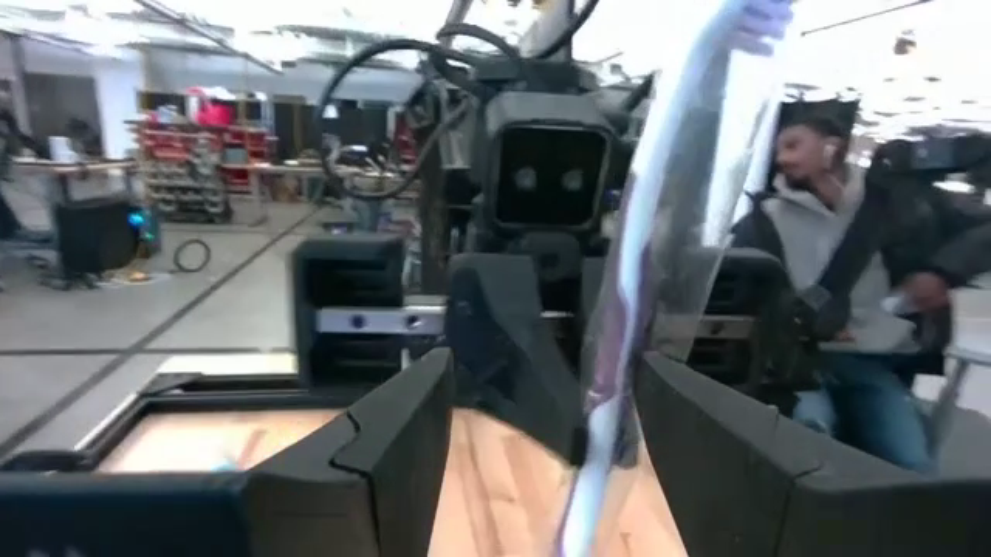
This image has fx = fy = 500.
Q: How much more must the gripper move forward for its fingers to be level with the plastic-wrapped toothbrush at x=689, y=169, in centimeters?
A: 1.2
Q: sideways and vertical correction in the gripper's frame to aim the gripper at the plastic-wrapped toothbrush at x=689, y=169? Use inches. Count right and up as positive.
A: 1.2, 1.6
